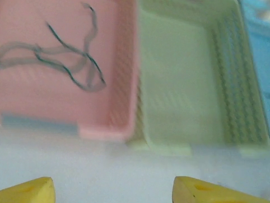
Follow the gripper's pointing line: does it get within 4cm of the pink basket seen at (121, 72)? Yes
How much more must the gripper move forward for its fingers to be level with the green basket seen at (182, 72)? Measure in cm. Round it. About 33cm
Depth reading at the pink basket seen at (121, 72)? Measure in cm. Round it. About 33cm
